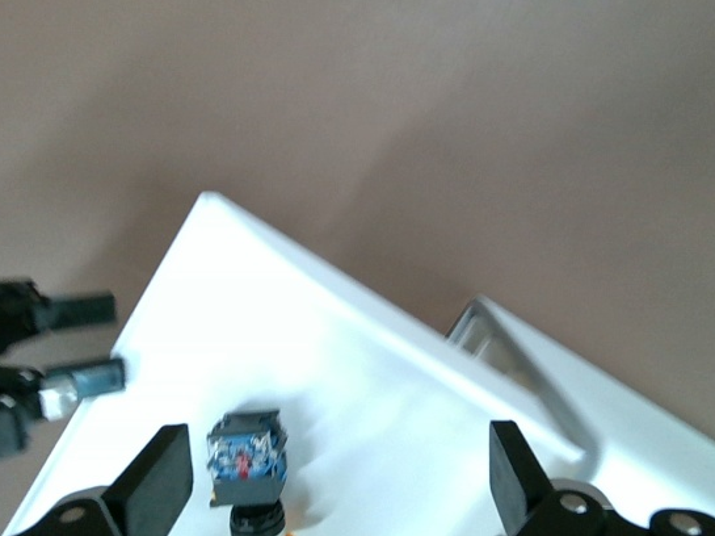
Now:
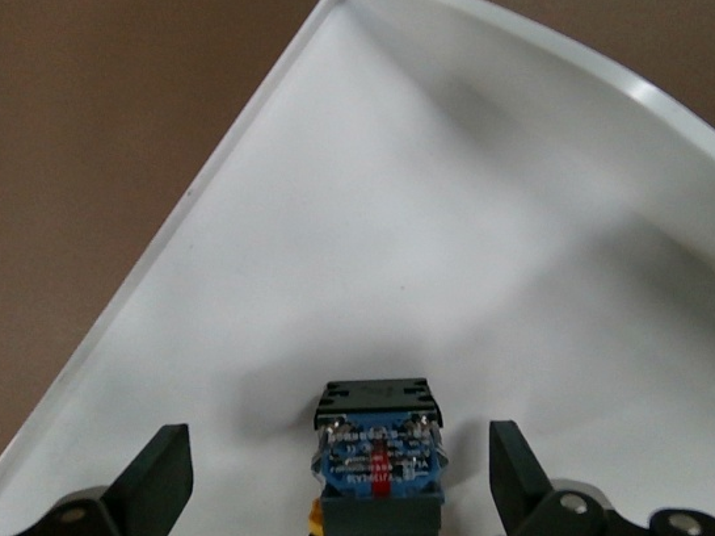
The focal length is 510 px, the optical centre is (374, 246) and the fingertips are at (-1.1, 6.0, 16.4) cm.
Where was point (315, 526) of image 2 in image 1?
[213, 495]
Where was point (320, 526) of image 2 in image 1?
[215, 495]
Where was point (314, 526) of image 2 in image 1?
[213, 495]
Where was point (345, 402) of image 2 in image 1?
[225, 428]
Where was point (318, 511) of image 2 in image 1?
[214, 487]
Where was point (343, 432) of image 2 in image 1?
[222, 445]
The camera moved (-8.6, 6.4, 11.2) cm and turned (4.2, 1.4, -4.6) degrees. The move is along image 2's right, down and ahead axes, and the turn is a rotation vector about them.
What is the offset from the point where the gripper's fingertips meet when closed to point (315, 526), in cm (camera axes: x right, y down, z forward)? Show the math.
Match in image 1: (213, 495)
Lens distortion: small
Corrected for the turn = (213, 495) rotated by (-4.2, -1.4, 4.6) degrees = (171, 530)
Parallax in x = 171 - 315 = -144 px
Pixels from centre = 171 - 374 = -203 px
Depth = (focal length * move right - pixels from centre * move ahead) / parallax = (510 * (-8.6) - (-203) * 11.2) / (-144) = (-4386 - (-2273.6)) / (-144) = -2112.4 / (-144) = 14.7 cm
Right of the camera = (x - centre x) * depth / focal length = (315 - 374) * 14.7 / 510 = -1.7 cm
Down from the camera = (y - centre y) * depth / focal length = (526 - 246) * 14.7 / 510 = 8.1 cm
Offset = (right, down, depth) - fingertips = (-1.7, 8.1, 14.7) - (-1.1, 6.0, 16.4) = (-0.6, 2.1, -1.7) cm
If I closed now, would that point be between the fingertips? no
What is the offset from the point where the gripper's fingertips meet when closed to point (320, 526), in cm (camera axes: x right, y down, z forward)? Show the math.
Match in image 1: (215, 495)
Lens distortion: small
Corrected for the turn = (215, 495) rotated by (-4.2, -1.4, 4.6) degrees = (173, 531)
Parallax in x = 173 - 320 = -147 px
Pixels from centre = 173 - 374 = -201 px
Depth = (focal length * move right - pixels from centre * move ahead) / parallax = (510 * (-8.6) - (-201) * 11.2) / (-147) = (-4386 - (-2251.2)) / (-147) = -2134.8 / (-147) = 14.5 cm
Right of the camera = (x - centre x) * depth / focal length = (320 - 374) * 14.5 / 510 = -1.5 cm
Down from the camera = (y - centre y) * depth / focal length = (526 - 246) * 14.5 / 510 = 8.0 cm
Offset = (right, down, depth) - fingertips = (-1.5, 8.0, 14.5) - (-1.1, 6.0, 16.4) = (-0.4, 2.0, -1.9) cm
If I closed now, would that point be between the fingertips? no
